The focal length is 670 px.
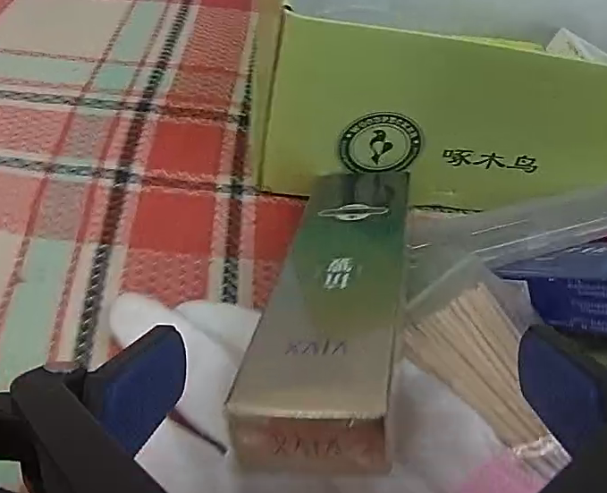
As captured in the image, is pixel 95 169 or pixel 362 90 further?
pixel 95 169

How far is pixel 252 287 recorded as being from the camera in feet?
0.822

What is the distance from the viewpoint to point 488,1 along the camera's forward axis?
375mm

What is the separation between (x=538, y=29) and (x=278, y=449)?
0.336 meters

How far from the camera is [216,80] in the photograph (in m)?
0.339

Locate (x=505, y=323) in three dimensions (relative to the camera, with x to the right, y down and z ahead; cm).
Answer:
(6.7, 2.6, 21.3)

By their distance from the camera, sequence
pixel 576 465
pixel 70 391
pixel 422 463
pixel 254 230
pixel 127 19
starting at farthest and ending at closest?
pixel 127 19 > pixel 254 230 > pixel 422 463 > pixel 70 391 > pixel 576 465

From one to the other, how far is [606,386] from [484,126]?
17.6 centimetres

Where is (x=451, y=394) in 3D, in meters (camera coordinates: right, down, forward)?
(0.041, 0.042, 0.181)

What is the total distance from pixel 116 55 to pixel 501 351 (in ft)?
0.838

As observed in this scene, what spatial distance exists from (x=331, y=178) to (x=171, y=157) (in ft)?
0.250

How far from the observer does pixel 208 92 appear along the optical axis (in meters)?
0.331

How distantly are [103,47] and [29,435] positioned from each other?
0.303 metres

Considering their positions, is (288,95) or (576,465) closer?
(576,465)

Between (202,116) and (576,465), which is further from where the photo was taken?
(202,116)

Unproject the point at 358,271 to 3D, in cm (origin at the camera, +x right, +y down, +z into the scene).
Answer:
(1.6, 0.8, 20.1)

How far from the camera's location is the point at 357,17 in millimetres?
385

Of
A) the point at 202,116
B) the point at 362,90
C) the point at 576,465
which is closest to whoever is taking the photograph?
the point at 576,465

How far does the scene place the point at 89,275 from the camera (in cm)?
24.1

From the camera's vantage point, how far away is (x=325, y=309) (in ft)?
0.603

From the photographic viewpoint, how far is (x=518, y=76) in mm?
242

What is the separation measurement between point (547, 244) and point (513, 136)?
0.158 feet

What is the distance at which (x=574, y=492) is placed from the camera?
6.7cm
